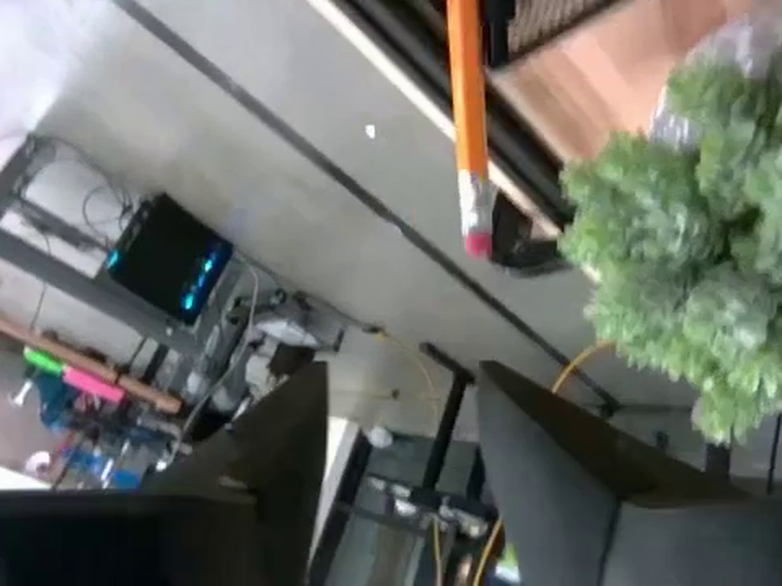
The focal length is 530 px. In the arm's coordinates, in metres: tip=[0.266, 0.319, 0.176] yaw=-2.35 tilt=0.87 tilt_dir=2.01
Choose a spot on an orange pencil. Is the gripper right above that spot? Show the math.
Orange pencil: at (465, 114)
Going straight down, the gripper lands at: (474, 224)
Gap right in the picture ≈ -0.011 m
Gap up in the picture ≈ 0.013 m
Picture right, in the arm's axes = (cos(yaw), sin(yaw)) = (cos(-2.35), sin(-2.35)) = (-0.703, -0.711)
Picture up, in the arm's axes = (-sin(yaw), cos(yaw)) = (0.711, -0.703)
Move = gap right · picture right + gap up · picture up = -0.011 · (-0.703, -0.711) + 0.013 · (0.711, -0.703) = (0.017, -0.001) m
New position = tip + move = (0.266, 0.319) + (0.017, -0.001) = (0.283, 0.318) m
Length of the move = √(0.017² + (-0.001)²) = 0.017 m
Lined up (within 0.02 m)? 0.017 < 0.02, so yes
